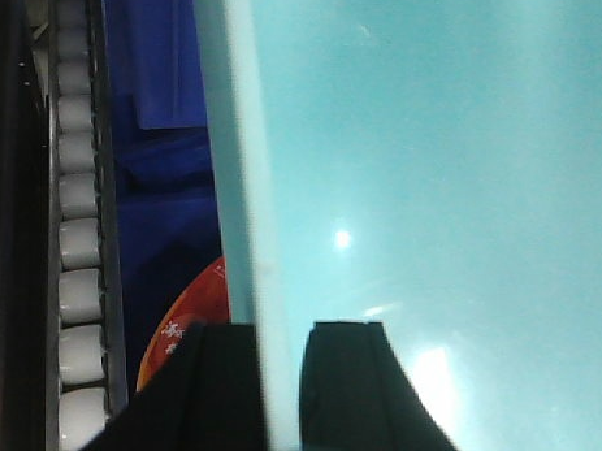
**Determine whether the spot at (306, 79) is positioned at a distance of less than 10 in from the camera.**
Yes

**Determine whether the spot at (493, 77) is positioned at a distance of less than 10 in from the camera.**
Yes

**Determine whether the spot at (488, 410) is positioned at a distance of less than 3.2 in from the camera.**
No

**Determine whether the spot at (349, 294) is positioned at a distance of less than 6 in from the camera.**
No

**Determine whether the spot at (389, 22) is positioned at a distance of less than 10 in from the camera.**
Yes

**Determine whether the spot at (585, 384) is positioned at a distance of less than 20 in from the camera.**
Yes

